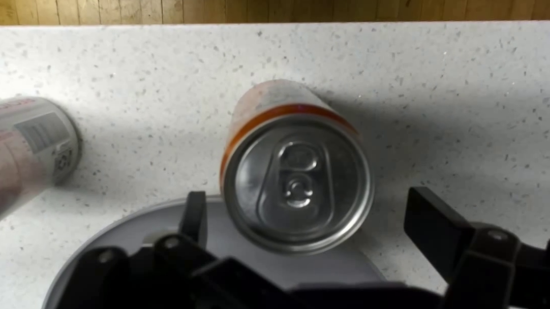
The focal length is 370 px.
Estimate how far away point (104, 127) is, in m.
0.237
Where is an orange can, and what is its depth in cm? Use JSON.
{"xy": [295, 170], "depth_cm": 13.2}
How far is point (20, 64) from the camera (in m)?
0.228
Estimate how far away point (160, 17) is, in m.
1.027
